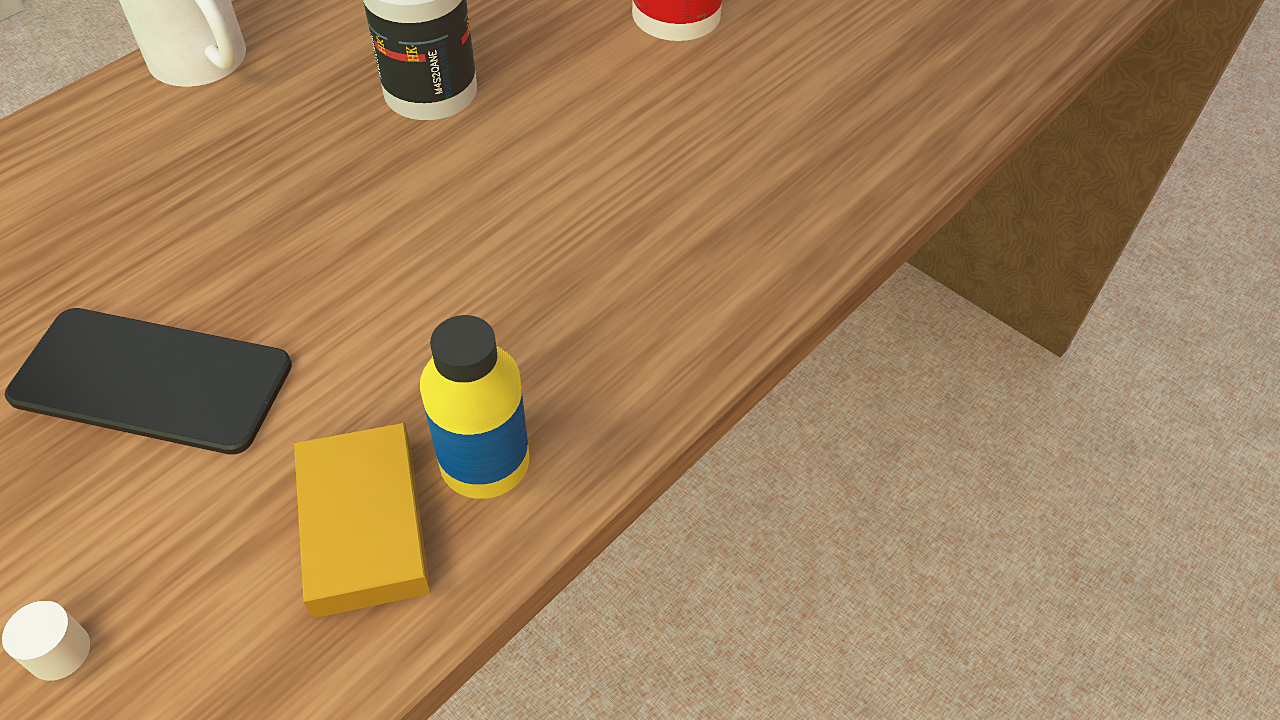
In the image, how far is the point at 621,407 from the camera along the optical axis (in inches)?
23.89

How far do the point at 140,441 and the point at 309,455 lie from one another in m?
0.105

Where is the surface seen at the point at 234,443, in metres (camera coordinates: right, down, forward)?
(-0.218, 0.045, 0.578)

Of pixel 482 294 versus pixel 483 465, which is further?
pixel 482 294

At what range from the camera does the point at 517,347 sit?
63.0 centimetres

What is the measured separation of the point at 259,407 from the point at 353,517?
100 millimetres

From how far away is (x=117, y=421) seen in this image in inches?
23.02

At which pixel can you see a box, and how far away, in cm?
(359,521), 53.7 cm

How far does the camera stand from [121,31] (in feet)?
6.949

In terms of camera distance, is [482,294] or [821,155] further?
[821,155]

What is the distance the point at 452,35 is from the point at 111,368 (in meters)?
0.295

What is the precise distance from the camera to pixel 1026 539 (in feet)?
4.904

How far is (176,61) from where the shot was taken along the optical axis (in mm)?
745

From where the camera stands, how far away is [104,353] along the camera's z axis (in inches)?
24.07

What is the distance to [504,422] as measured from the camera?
52.4cm

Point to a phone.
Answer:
(151, 380)

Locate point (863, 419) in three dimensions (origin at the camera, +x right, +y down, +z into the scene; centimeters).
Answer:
(33.4, 8.9, 160.8)

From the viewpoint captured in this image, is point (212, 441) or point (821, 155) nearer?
point (212, 441)

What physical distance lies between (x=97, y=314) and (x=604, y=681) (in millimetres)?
896
